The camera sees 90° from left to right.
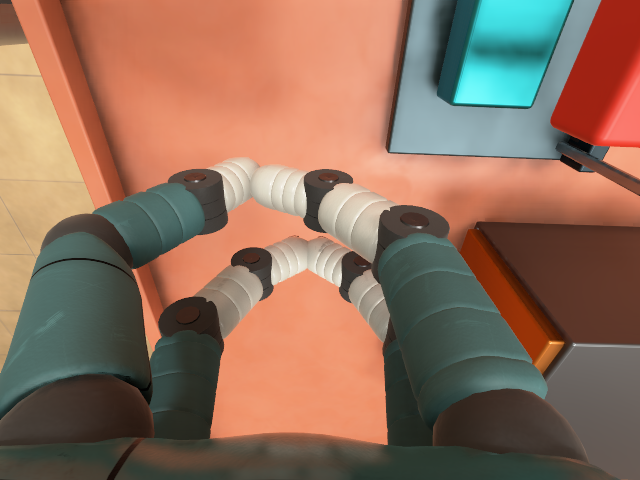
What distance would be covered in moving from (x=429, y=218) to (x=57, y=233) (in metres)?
0.09

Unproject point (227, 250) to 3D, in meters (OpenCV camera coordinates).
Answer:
(-0.086, 0.010, 0.298)

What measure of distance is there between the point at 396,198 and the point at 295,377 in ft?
0.90

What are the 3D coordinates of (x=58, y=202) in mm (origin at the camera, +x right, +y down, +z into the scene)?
(-969, -139, 1187)

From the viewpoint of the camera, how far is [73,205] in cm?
119.4

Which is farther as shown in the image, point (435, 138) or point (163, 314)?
point (435, 138)

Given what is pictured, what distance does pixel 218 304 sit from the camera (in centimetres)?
10.6

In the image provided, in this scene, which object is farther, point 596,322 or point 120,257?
point 596,322

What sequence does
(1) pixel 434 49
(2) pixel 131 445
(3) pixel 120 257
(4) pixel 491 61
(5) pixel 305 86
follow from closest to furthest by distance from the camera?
(2) pixel 131 445 → (3) pixel 120 257 → (4) pixel 491 61 → (1) pixel 434 49 → (5) pixel 305 86

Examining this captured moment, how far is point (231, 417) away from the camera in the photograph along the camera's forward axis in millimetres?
469

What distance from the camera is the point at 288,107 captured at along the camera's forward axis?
0.745 feet

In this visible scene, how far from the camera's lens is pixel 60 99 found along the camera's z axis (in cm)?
20.1

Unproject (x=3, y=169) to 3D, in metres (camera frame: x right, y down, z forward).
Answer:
(-1.100, -0.245, 1.114)

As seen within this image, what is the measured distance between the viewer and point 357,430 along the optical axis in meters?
0.49

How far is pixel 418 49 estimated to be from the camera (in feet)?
0.65

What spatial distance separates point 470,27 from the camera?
167mm

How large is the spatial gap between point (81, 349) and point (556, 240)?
12.21 inches

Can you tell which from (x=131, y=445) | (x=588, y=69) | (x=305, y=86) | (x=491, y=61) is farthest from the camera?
(x=305, y=86)

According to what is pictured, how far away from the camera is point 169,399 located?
78 millimetres

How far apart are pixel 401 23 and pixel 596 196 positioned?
0.22 meters

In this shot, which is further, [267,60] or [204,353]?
[267,60]

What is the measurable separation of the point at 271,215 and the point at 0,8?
0.45 meters

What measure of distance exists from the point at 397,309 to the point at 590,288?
8.66 inches
